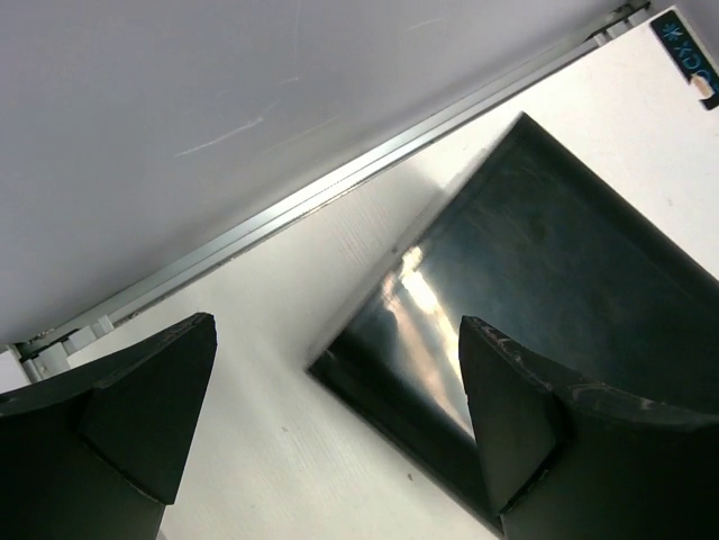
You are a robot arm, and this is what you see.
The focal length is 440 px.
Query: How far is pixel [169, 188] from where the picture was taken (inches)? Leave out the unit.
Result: 11.8
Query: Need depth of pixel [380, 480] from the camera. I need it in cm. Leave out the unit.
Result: 39.4
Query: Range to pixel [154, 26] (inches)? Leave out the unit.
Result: 6.8
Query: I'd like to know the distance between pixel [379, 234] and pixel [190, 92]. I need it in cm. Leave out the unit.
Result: 23.1
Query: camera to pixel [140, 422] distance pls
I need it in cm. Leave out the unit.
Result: 9.9
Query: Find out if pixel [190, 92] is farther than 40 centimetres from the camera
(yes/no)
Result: No
